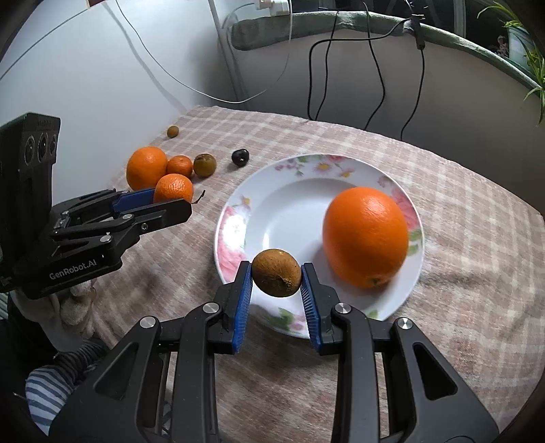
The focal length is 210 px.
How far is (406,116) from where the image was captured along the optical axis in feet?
1.096

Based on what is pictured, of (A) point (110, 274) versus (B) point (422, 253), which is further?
(A) point (110, 274)

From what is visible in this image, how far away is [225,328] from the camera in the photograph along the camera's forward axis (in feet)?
0.233

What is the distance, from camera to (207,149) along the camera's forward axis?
32.7 cm

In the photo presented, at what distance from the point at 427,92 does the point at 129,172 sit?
0.519 m

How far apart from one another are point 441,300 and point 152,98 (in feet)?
1.964

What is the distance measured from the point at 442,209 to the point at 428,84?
26.0cm

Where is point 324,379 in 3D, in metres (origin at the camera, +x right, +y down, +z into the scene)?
(0.037, 0.121, 0.117)

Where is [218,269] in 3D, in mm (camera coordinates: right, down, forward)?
(-43, 42, 154)

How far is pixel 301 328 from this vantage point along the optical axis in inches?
4.77

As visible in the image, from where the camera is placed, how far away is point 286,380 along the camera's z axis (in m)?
0.121

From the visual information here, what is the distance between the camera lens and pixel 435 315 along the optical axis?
12.5 centimetres

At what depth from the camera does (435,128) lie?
0.304 m

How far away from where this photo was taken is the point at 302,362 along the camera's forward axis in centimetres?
12.8

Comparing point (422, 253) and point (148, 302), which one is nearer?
point (422, 253)

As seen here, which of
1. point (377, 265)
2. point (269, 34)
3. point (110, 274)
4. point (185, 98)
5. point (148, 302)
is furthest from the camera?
point (185, 98)

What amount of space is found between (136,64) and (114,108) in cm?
10.7

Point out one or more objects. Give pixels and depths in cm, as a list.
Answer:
- large glossy orange [366, 235]: 11.9 cm
- small brown rough-skinned fruit [277, 273]: 10.7 cm
- plate [273, 204]: 21.1 cm
